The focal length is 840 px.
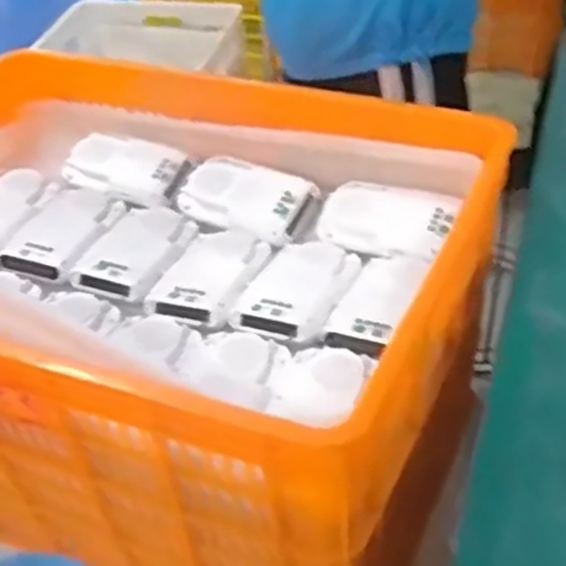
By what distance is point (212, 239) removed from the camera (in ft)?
3.140

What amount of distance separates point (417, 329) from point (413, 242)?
24.4 centimetres

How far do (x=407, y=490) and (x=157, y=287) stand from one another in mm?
345

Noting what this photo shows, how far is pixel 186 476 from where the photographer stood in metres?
0.689

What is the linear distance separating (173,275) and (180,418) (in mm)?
287

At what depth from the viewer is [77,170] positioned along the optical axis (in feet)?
3.418

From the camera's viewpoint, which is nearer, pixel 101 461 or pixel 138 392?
pixel 138 392

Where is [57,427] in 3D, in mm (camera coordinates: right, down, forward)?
(-198, 127, 723)

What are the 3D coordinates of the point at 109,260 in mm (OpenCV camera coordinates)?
(-188, -23, 906)

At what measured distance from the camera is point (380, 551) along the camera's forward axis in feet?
2.826

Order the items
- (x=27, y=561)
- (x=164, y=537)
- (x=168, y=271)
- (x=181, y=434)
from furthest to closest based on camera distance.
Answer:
(x=168, y=271)
(x=164, y=537)
(x=181, y=434)
(x=27, y=561)

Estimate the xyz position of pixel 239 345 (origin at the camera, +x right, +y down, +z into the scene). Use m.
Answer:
(-0.042, 0.061, 0.804)

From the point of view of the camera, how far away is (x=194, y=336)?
826 mm

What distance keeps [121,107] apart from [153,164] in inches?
4.54

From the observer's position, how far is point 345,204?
0.936 m

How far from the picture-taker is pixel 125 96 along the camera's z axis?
111.8 cm

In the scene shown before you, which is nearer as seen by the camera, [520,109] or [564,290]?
[564,290]

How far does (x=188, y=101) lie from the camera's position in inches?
43.27

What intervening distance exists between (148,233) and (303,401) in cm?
33.1

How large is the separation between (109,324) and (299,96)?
37.2 centimetres

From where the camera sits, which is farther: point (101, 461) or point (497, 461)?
point (101, 461)

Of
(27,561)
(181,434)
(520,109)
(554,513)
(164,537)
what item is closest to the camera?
(27,561)

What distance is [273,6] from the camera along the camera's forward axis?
104.7 centimetres
